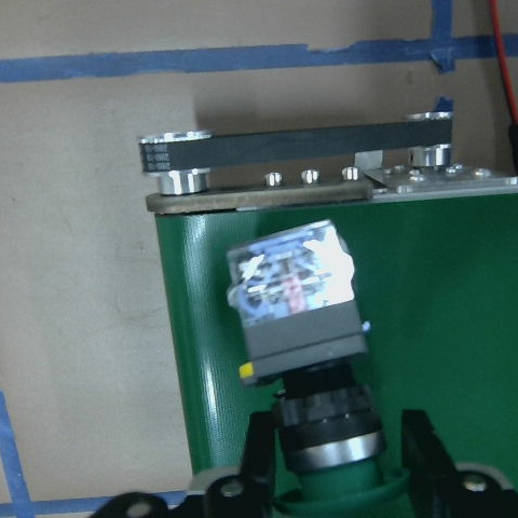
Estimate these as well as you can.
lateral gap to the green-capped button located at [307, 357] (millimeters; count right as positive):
-10
